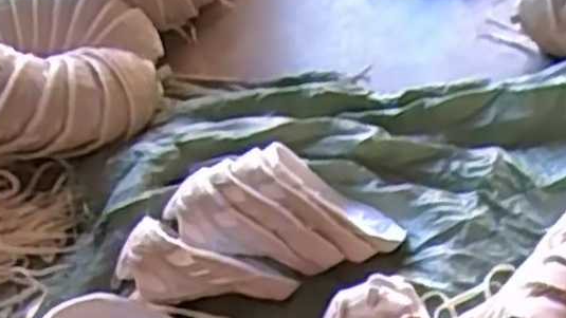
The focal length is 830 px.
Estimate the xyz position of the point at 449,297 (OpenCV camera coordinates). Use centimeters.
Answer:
(20.2, 16.9, 99.4)

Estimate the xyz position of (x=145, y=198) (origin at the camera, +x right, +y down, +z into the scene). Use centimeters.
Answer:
(-18.0, 5.2, 112.3)

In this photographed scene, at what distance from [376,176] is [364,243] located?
0.120 m

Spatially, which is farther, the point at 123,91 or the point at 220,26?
the point at 220,26

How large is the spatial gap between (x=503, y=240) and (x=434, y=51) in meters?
0.406

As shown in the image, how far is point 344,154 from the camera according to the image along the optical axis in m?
1.156

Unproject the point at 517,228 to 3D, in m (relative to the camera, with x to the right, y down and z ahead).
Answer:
(0.302, 0.090, 1.047)

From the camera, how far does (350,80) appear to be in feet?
4.350

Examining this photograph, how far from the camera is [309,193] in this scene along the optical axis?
1.039 m

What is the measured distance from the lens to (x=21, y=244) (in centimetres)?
116.1

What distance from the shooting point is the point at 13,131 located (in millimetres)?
1167

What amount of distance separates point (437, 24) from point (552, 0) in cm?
26.2

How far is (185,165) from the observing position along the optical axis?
3.766ft

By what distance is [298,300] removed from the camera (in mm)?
1058

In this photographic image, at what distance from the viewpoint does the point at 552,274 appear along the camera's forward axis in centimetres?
81.5

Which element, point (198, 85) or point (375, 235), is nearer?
point (375, 235)

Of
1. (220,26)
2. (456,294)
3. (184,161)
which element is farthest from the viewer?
(220,26)

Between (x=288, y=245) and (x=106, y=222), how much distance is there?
0.255 meters

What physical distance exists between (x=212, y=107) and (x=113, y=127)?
0.503ft

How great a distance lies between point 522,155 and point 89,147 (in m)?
0.626

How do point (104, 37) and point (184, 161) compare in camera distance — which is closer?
point (184, 161)

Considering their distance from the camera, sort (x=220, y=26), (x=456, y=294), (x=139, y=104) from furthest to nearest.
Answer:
(x=220, y=26) → (x=139, y=104) → (x=456, y=294)

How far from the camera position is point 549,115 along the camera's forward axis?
1130mm
